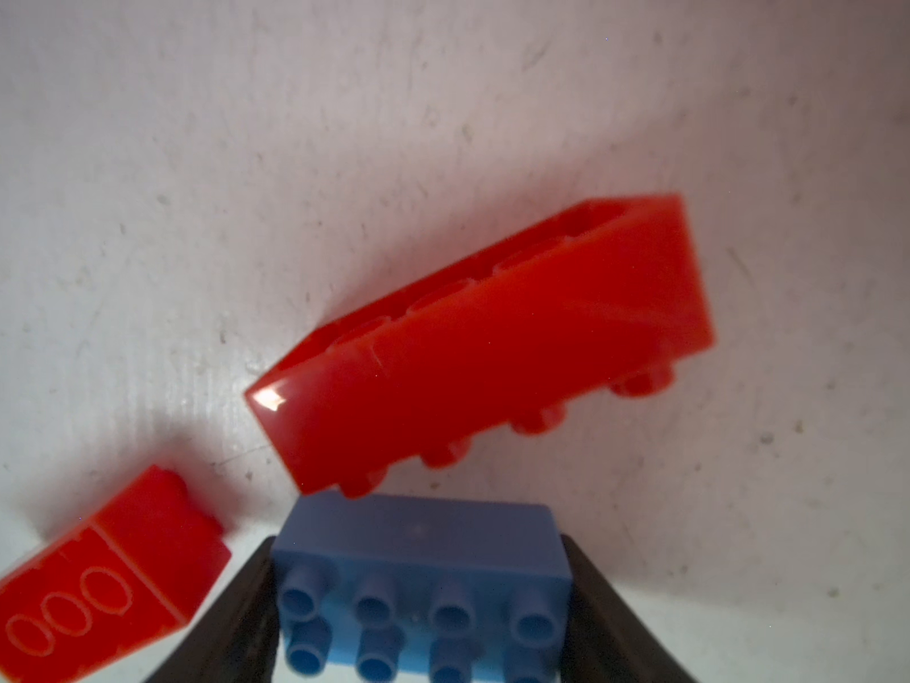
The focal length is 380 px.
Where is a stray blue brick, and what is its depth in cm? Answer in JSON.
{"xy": [420, 584], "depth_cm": 7.9}
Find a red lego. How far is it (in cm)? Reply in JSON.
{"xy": [116, 587], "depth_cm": 8.9}
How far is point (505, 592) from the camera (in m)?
0.078
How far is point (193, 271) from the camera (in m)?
0.086
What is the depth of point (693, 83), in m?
0.066
